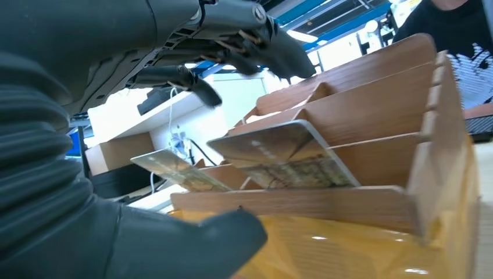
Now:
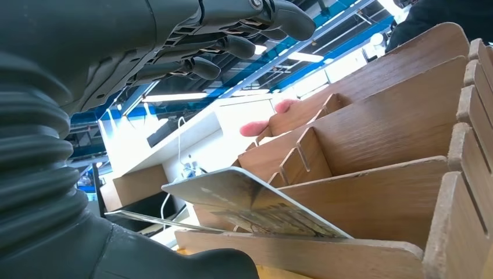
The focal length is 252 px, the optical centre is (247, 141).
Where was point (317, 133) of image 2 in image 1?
[308, 115]
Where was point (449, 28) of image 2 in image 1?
[421, 39]
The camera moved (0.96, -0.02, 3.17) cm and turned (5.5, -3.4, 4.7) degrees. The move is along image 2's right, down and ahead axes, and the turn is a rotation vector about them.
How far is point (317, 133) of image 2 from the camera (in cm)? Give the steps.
Match in image 1: (308, 115)
Lens distortion: small
Corrected for the turn = (308, 115) rotated by (-5.5, 3.4, -4.7) degrees = (322, 133)
Shift in x = 322 - 317 = 5 px, too small to triangulate
Estimated depth ≈ 18.4 cm
